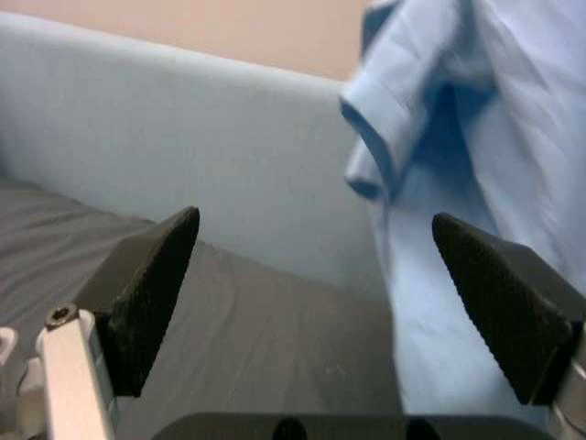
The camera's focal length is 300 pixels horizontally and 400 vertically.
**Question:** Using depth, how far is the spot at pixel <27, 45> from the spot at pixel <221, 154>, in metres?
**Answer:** around 0.597 metres

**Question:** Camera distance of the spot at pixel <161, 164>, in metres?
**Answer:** around 0.793 metres

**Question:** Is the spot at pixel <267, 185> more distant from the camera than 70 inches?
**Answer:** nope

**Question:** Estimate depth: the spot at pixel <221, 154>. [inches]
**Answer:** around 29.8 inches

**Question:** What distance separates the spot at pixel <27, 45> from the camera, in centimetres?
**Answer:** around 80.9 centimetres

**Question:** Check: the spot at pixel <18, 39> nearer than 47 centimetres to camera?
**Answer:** nope

